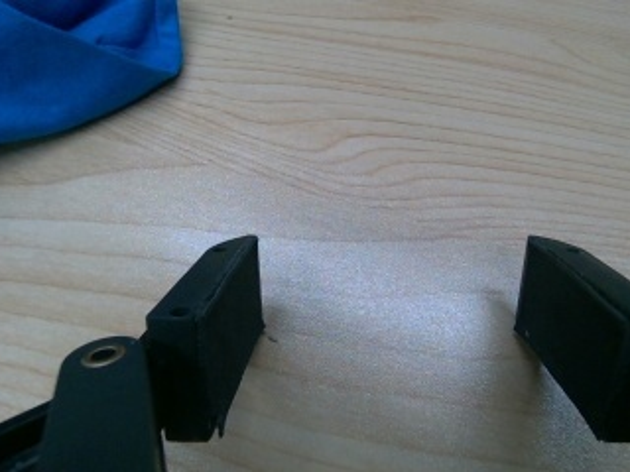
camera range to the cloth at pixel <44, 59>: 13 cm
3D distance between the spot at pixel <40, 258> and the cloth at pixel <44, 59>: 6 cm
the spot at pixel <302, 63> distance to camera: 16 cm
3D dist the spot at pixel <400, 402> to the spot at pixel <302, 63>: 12 cm
farther from viewpoint the spot at pixel <400, 402> vs the spot at pixel <312, 205>: the spot at pixel <312, 205>
